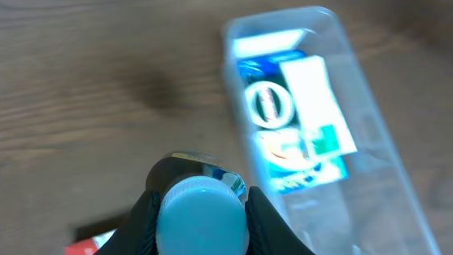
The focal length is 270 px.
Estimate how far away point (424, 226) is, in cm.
33.7
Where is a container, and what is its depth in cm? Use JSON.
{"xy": [352, 213], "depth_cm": 33.5}
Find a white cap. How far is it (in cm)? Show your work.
Location: (202, 219)
Endpoints: (158, 215), (245, 215)
Apparent size = 245 - 158 = 87 px
True size ≈ 2.5 cm
Distance = focal length * true size / apparent size = 270 * 2.5 / 87 = 7.8 cm
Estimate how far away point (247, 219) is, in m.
0.074
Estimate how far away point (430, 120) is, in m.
0.380
